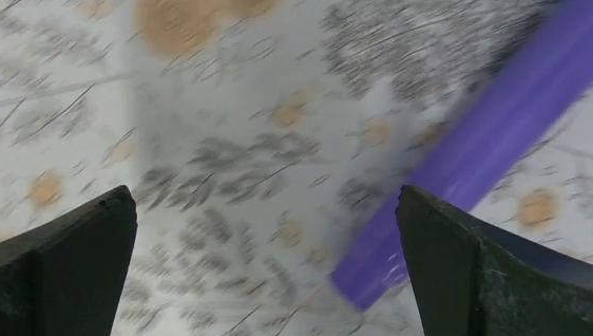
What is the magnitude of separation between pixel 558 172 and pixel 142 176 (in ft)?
0.71

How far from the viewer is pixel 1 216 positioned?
0.24 metres

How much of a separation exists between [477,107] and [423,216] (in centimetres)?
11.0

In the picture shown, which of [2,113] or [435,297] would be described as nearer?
[435,297]

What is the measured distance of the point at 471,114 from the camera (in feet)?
0.72

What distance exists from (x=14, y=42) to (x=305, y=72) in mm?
157

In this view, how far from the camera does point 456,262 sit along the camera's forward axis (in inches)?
4.22

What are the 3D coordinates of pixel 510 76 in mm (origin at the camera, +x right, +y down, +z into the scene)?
(98, -42, 213)

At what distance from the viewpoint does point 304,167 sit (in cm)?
24.1

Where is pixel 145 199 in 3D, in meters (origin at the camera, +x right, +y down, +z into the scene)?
(-0.082, 0.017, 0.242)

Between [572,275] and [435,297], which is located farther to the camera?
[435,297]

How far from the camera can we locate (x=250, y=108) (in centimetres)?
23.7

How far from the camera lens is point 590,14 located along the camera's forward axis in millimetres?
201

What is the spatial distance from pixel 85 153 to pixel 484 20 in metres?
0.22

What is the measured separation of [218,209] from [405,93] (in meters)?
0.12

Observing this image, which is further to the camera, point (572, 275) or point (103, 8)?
point (103, 8)

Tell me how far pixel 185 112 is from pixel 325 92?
0.07 meters

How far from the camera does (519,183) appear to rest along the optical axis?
244 mm

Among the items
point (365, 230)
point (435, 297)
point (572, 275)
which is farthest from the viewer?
point (365, 230)

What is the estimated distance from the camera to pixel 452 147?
0.22 m

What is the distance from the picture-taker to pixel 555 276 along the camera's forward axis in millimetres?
80

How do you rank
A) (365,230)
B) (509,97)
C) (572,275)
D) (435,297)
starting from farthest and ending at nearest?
1. (365,230)
2. (509,97)
3. (435,297)
4. (572,275)

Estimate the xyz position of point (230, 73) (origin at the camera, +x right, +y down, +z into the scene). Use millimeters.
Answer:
(-35, -49, 235)
